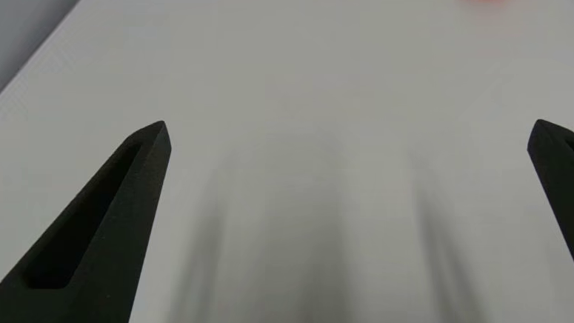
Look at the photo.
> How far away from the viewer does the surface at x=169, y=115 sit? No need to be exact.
32 centimetres.
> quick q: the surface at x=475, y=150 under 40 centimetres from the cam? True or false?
True.
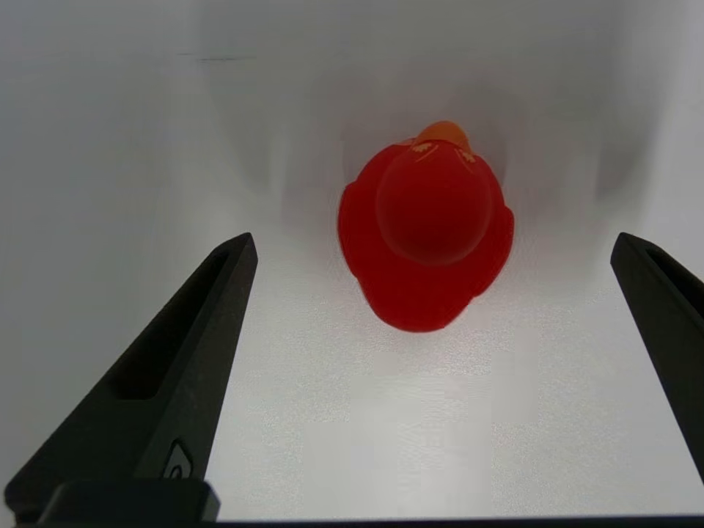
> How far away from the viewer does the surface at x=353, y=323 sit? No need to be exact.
15 centimetres.
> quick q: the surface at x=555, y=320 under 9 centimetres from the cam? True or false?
False.
